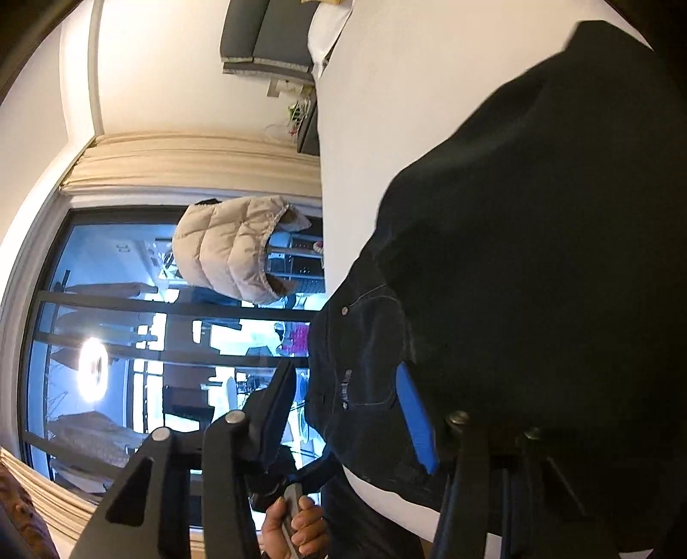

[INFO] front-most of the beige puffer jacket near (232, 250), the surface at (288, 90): the beige puffer jacket near (232, 250)
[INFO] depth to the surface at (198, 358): 134 centimeters
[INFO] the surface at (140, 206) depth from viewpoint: 153 centimeters
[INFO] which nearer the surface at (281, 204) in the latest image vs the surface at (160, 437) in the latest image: the surface at (160, 437) in the latest image
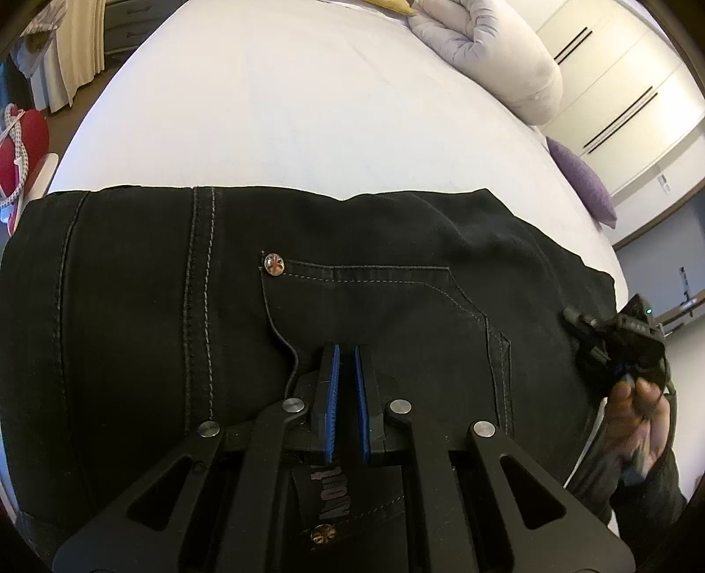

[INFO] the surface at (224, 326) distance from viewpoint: 10 centimeters
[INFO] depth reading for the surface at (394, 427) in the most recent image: 8 centimeters
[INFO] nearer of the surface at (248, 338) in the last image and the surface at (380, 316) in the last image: the surface at (248, 338) in the last image
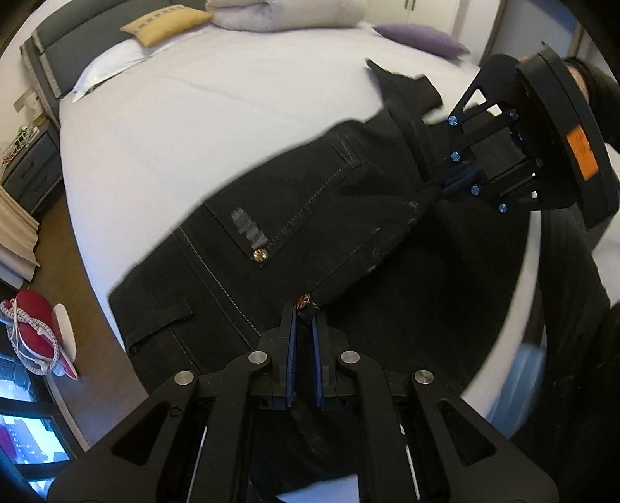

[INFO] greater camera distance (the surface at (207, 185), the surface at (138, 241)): the surface at (207, 185)
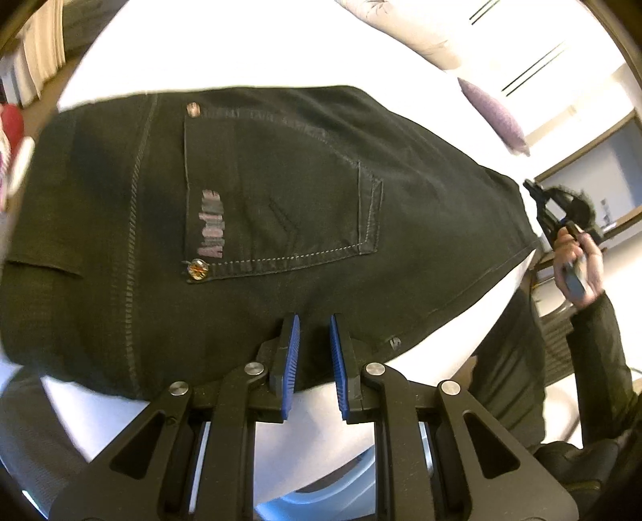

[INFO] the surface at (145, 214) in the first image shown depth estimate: 156 centimeters
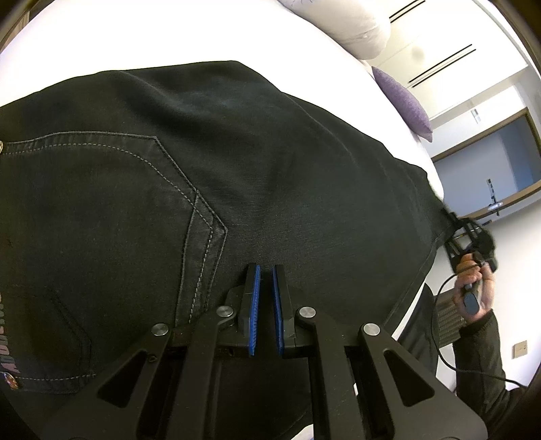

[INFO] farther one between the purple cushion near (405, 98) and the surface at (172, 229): the purple cushion near (405, 98)
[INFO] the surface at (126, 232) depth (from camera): 9 centimeters
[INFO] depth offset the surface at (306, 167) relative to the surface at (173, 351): 10 centimeters
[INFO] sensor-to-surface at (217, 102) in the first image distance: 146 centimeters
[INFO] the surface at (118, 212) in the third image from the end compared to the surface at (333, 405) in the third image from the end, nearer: the surface at (333, 405) in the third image from the end
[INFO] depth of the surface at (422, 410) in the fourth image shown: 6 centimeters
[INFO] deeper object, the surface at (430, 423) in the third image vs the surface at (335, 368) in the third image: the surface at (335, 368) in the third image
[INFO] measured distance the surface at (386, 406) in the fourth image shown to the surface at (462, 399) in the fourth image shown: 3 centimeters
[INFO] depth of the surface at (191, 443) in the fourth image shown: 5 centimeters
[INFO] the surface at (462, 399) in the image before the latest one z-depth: 6 centimeters
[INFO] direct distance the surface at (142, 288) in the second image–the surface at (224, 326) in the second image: 4 centimeters
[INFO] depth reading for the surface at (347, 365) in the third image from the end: 7 centimeters
